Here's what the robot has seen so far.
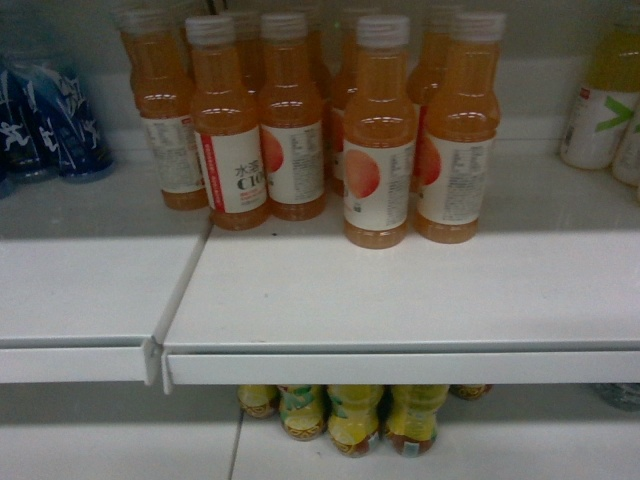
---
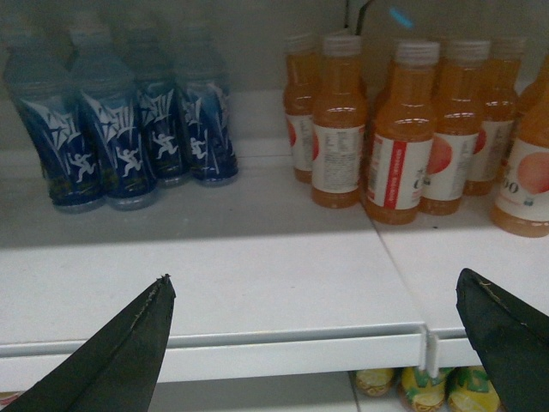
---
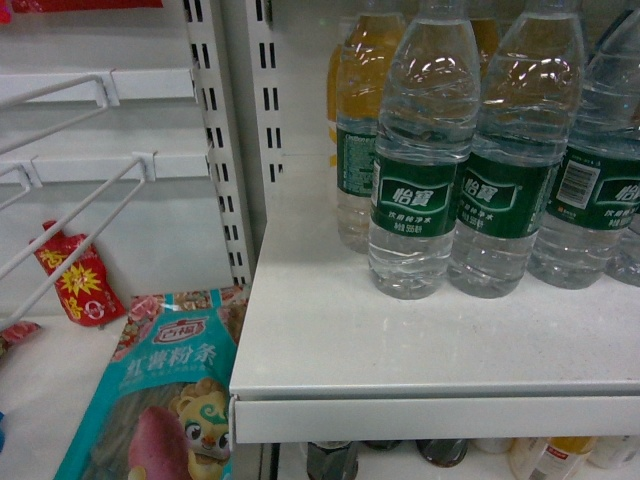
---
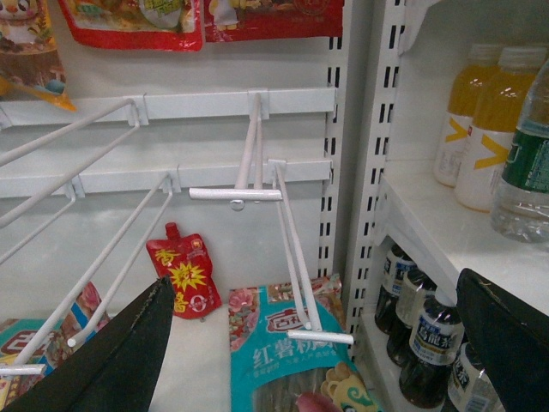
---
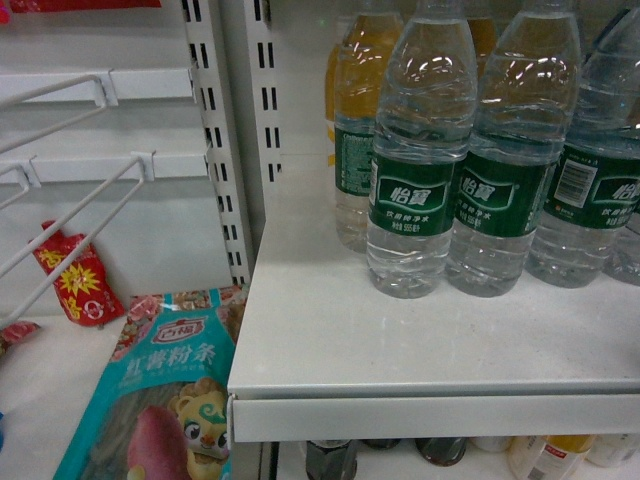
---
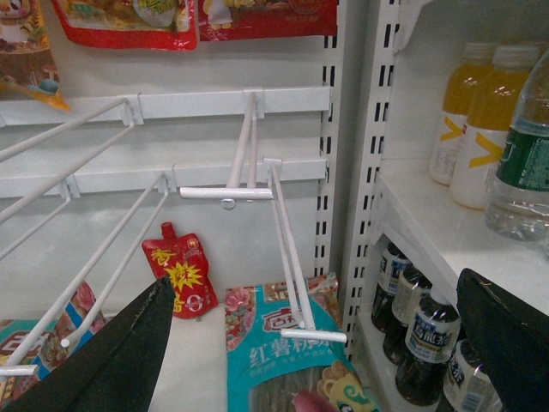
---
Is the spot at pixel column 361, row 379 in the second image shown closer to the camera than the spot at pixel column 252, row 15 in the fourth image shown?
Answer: nope
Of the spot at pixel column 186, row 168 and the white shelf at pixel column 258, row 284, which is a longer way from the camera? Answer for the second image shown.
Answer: spot at pixel column 186, row 168
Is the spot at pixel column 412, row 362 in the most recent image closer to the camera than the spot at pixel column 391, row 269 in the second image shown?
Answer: nope
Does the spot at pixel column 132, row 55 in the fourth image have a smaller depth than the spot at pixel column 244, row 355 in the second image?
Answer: nope
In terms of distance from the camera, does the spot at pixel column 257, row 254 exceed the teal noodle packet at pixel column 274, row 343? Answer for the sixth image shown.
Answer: yep
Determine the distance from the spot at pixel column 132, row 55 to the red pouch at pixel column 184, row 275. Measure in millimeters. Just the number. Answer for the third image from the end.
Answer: 336
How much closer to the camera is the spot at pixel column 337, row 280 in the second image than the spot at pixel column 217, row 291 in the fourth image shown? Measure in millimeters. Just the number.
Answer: 275
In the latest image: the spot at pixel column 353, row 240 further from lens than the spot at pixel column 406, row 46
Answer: yep
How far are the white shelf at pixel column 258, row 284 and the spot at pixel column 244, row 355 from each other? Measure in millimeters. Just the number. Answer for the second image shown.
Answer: 68
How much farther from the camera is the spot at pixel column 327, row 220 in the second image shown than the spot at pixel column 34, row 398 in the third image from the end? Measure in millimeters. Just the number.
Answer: 362
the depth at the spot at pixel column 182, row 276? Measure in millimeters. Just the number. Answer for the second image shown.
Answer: 334
